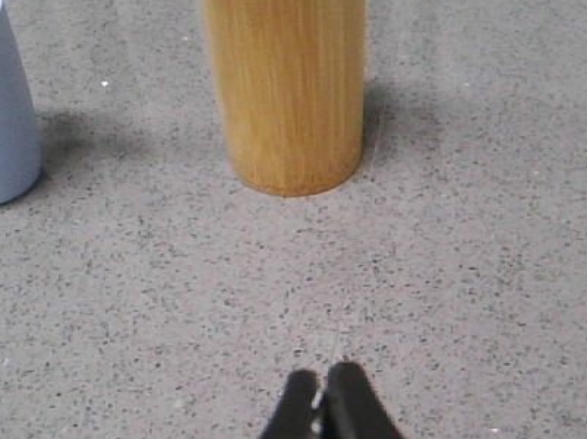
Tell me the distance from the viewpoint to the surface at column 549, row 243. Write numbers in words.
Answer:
thirty-six centimetres
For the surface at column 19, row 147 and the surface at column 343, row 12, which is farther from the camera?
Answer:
the surface at column 19, row 147
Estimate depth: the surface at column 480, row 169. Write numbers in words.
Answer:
forty-one centimetres
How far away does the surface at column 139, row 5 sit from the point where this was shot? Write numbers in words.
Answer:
fifty-seven centimetres
